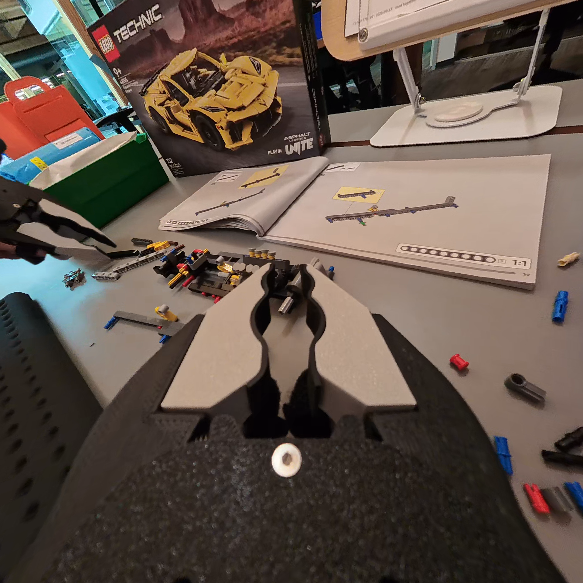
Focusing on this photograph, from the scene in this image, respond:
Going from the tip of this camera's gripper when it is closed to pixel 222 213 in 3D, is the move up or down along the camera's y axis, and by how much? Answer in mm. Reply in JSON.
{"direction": "up", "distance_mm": 106}

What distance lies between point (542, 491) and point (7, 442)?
35.0 cm

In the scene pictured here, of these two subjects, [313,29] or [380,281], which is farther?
[313,29]

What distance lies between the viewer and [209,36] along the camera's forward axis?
1.193 feet

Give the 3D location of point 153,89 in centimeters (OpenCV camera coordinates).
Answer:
(-25.7, -37.6, 45.5)

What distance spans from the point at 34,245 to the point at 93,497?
1.364 feet

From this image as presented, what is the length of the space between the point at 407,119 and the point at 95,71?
633.6 cm

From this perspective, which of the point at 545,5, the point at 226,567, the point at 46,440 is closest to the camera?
the point at 226,567

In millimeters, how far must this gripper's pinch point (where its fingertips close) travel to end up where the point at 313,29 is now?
424

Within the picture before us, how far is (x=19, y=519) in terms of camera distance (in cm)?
15.2

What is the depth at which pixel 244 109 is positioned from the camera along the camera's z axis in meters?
0.421

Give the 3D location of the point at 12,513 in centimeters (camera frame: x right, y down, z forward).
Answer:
(-17.7, 14.1, 15.5)

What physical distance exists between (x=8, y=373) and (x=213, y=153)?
0.471 m

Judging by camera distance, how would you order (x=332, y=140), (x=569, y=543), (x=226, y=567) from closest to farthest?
(x=226, y=567) → (x=569, y=543) → (x=332, y=140)

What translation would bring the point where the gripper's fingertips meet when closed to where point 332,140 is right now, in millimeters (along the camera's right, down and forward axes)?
(80, -278, 322)

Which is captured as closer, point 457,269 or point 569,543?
point 569,543

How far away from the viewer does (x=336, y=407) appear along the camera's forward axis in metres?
0.069

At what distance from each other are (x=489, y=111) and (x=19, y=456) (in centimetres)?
63.6

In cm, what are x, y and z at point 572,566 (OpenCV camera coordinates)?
(11.2, 11.0, 9.8)

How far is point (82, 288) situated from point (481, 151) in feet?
1.909

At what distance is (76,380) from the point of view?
234 mm

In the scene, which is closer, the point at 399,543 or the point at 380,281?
the point at 399,543

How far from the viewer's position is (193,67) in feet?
1.323

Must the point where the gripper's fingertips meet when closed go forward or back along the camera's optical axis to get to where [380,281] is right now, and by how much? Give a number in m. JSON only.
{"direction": "forward", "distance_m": 0.067}

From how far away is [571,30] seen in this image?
75.91 inches

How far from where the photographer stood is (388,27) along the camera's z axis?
0.911ft

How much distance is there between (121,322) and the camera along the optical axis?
0.287m
